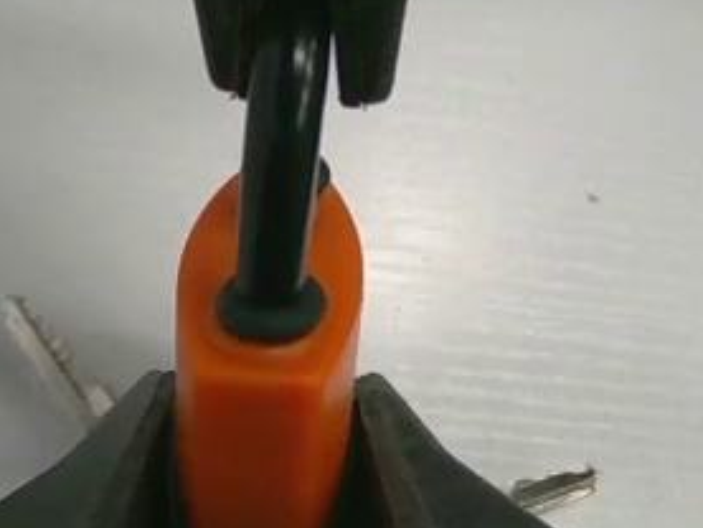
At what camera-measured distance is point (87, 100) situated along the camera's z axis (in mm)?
184

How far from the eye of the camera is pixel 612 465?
0.561 ft

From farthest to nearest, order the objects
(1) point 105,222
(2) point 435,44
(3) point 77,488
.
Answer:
(2) point 435,44, (1) point 105,222, (3) point 77,488

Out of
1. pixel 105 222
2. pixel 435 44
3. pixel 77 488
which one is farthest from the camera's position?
pixel 435 44

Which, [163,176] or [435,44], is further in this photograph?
[435,44]

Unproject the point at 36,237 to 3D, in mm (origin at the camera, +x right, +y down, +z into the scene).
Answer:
(-55, -5, 170)

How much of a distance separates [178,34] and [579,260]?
90 mm

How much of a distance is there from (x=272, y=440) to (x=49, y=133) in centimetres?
10.3

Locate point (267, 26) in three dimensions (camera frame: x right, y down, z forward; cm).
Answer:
(-0.8, -2.1, 8.8)

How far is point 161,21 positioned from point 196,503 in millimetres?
121

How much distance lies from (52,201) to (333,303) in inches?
3.53

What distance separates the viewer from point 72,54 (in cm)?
18.8

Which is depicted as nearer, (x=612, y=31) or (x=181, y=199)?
(x=181, y=199)

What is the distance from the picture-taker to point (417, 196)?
0.617ft

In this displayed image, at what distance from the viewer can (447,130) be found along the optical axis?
0.645 ft

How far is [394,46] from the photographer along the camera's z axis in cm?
9.0

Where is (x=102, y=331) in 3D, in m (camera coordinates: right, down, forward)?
(-0.042, 0.011, 0.164)

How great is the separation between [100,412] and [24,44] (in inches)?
3.02

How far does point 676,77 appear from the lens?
21.4cm

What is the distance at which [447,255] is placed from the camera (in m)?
0.184

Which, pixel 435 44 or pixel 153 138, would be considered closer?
pixel 153 138

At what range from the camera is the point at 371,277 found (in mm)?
178
